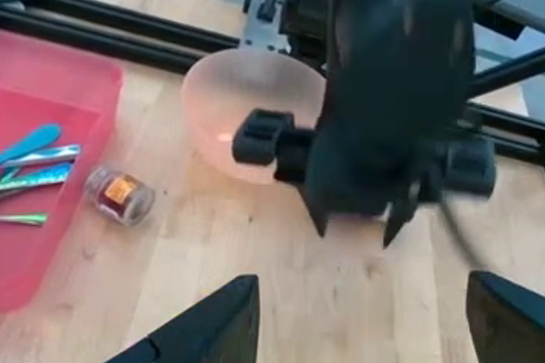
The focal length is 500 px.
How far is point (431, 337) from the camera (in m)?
0.479
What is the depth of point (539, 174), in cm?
67.5
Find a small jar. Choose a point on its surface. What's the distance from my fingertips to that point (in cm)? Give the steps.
Where the fingertips would meet: at (359, 289), depth ≈ 11.0 cm
Small jar: at (122, 197), depth ≈ 43.8 cm
Ahead = object depth - fingertip depth = 43.8 - 11.0 = 32.8 cm
Right of the fingertips ≈ -17.8 cm
Down from the fingertips ≈ -2.3 cm
Straight-line distance = √(ahead² + right² + down²) = √(32.8² + (-17.8)² + (-2.3)²) = 37.4 cm
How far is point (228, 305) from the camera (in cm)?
8.8
